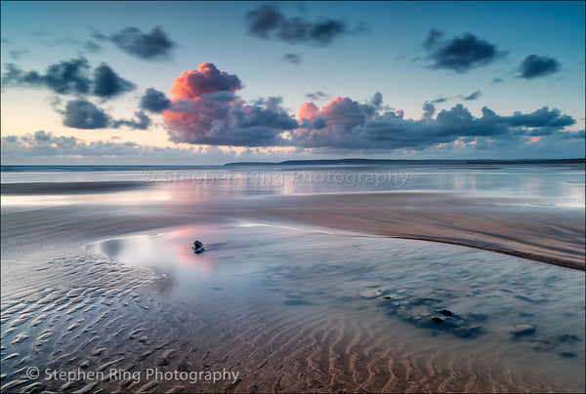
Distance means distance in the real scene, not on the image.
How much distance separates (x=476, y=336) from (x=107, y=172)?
87.3 metres

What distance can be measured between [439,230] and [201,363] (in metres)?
9.90

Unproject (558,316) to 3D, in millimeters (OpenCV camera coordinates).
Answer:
(4333, 1955, 4734)

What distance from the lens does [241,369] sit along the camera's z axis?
3537 mm

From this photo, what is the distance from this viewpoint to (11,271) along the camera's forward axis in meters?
6.67

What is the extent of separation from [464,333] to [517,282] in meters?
2.80

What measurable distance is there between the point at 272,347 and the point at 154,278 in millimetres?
3589

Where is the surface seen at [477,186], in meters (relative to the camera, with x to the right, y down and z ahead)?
(17.35, -0.97, 27.31)

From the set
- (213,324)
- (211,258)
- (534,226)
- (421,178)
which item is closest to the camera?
(213,324)

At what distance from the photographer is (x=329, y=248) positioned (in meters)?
8.49

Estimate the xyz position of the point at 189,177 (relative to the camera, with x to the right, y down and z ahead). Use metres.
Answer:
(-17.44, -3.22, 49.03)

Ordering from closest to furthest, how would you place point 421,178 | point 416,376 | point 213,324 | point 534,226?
point 416,376 < point 213,324 < point 534,226 < point 421,178

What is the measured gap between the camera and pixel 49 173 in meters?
69.7

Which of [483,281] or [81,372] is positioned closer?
[81,372]

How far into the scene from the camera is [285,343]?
4.05 metres

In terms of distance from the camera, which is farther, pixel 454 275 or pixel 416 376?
pixel 454 275

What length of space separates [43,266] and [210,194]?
16.7 m

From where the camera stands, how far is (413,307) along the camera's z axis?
16.3 feet

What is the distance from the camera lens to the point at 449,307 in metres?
4.96

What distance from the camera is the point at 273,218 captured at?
43.9 feet

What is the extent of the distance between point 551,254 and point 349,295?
6634 millimetres

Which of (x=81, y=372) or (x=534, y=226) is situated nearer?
(x=81, y=372)

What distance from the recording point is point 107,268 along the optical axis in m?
6.86
